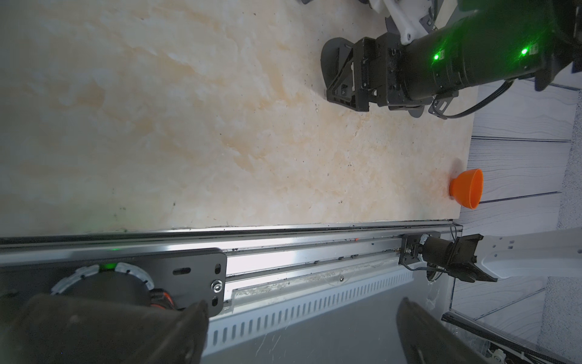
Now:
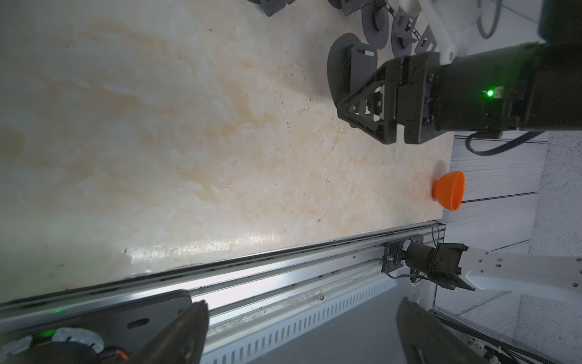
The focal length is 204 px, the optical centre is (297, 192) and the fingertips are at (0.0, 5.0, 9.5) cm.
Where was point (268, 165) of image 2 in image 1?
[297, 142]
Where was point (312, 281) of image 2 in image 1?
[333, 262]
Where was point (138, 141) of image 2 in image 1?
[191, 106]
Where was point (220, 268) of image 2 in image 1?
[250, 236]
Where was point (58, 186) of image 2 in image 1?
[127, 137]
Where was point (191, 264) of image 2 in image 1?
[227, 225]
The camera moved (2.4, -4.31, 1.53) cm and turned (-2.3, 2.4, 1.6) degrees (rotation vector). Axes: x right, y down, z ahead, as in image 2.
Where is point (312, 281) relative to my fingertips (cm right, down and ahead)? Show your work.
In image 1: (333, 262)
Lens distortion: small
With the camera's turn undone = (333, 262) rotated by (2.3, -2.4, -1.6) degrees = (326, 252)
Disparity in y = 252 - 281 = -29 px
Pixels from centre = 252 - 192 = 60 px
Depth = (focal length * move down - pixels from centre * move ahead) / disparity = (204 * (-4.31) - 60 * 1.53) / (-29) = (-879.24 - 91.8) / (-29) = -971.04 / (-29) = 33.5 cm
Right of the camera: about 2.5 cm
Down from the camera: about 13.6 cm
Offset = (right, down, depth) - fingertips = (2.5, 13.6, 33.5) - (0.0, 5.0, 9.5) = (2.5, 8.6, 24.0) cm
Between the fingers? no
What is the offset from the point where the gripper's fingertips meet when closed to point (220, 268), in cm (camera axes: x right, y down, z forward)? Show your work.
In image 1: (250, 236)
Lens distortion: small
With the camera's turn undone = (250, 236) rotated by (2.3, -2.4, -1.6) degrees = (242, 229)
Disparity in y = 229 - 268 = -39 px
Pixels from centre = 229 - 192 = 37 px
Depth = (focal length * move down - pixels from centre * move ahead) / disparity = (204 * (-4.31) - 37 * 1.53) / (-39) = (-879.24 - 56.61) / (-39) = -935.85 / (-39) = 24.0 cm
Right of the camera: about -9.1 cm
Down from the camera: about 8.3 cm
Offset = (right, down, depth) - fingertips = (-9.1, 8.3, 24.0) - (0.0, 5.0, 9.5) = (-9.1, 3.3, 14.5) cm
Between the fingers? no
